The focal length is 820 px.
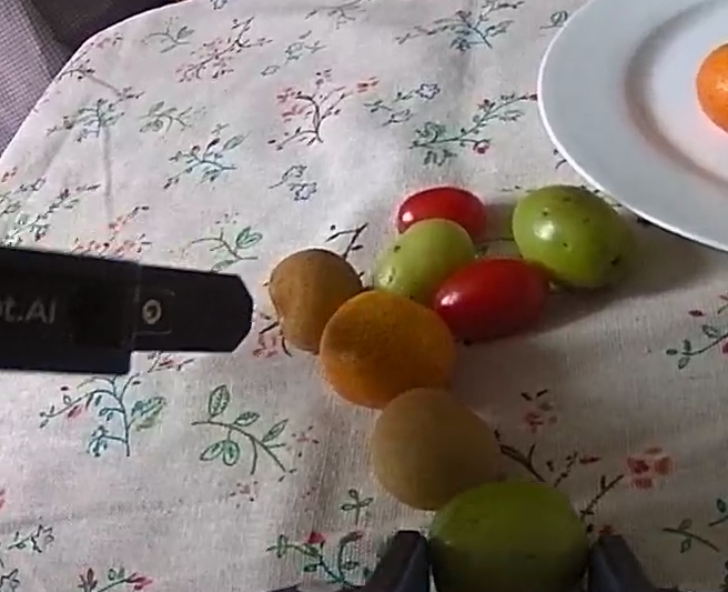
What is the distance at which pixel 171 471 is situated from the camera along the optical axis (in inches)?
9.03

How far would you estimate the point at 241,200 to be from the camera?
31.5cm

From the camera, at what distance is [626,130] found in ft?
0.822

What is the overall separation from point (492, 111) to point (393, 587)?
0.736 feet

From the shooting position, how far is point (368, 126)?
0.313 metres

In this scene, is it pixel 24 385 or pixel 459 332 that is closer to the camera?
pixel 459 332

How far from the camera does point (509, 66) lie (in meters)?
0.319

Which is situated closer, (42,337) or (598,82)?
(42,337)

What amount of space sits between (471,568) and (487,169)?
172 millimetres

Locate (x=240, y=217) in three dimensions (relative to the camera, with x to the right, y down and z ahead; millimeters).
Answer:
(-47, -30, 307)

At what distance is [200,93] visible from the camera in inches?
15.61

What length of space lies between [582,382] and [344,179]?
5.14 inches

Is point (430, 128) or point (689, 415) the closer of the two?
point (689, 415)

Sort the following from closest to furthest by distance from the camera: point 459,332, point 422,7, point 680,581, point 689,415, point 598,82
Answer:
point 680,581
point 689,415
point 459,332
point 598,82
point 422,7

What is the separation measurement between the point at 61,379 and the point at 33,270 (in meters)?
0.169

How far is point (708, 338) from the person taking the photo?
19.6cm

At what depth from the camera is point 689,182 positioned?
22.5cm

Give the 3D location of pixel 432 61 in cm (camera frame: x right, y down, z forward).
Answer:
(2.6, -9.8, 33.4)

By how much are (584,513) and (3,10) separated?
0.579 m

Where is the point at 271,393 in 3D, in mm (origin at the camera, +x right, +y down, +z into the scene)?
(-27, 28, 236)

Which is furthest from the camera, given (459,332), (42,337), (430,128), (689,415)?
(430,128)

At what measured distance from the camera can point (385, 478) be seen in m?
0.185

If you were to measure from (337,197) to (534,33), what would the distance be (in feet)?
0.381
